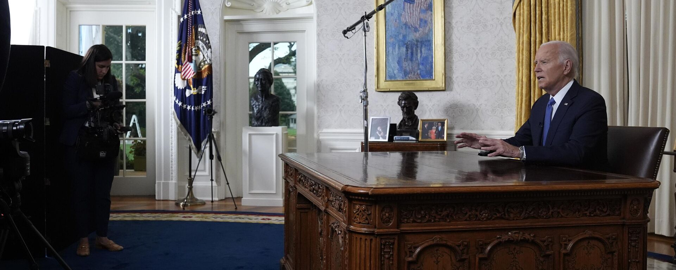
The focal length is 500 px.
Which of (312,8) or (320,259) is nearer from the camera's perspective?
(320,259)

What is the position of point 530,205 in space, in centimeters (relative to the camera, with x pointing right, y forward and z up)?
(53, 137, -19)

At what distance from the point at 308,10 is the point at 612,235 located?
467cm

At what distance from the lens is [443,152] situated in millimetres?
2691

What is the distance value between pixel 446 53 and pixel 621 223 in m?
3.91

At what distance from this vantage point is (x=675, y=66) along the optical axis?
11.9 ft

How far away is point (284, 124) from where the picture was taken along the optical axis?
5699 mm

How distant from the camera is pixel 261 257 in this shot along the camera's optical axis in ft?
10.3

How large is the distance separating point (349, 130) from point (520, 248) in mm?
3923

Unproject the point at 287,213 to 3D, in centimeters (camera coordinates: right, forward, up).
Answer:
(-27, 269, -42)

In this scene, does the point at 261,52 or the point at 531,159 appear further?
the point at 261,52

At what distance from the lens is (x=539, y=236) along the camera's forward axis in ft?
4.54

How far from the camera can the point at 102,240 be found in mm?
3314

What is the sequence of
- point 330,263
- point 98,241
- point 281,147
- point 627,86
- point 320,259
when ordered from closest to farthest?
1. point 330,263
2. point 320,259
3. point 98,241
4. point 627,86
5. point 281,147

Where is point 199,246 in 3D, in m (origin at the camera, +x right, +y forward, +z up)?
(-0.95, 3.43, -0.77)

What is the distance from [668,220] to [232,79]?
434 centimetres

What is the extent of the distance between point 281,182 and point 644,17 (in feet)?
11.5

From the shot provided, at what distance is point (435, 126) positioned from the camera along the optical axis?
4.84 m

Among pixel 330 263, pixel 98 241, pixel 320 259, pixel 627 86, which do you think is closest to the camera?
pixel 330 263

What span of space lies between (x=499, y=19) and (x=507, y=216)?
13.5 feet

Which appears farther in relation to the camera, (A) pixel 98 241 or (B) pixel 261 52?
(B) pixel 261 52

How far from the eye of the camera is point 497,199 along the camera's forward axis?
134cm

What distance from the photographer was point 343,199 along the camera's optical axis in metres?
1.39
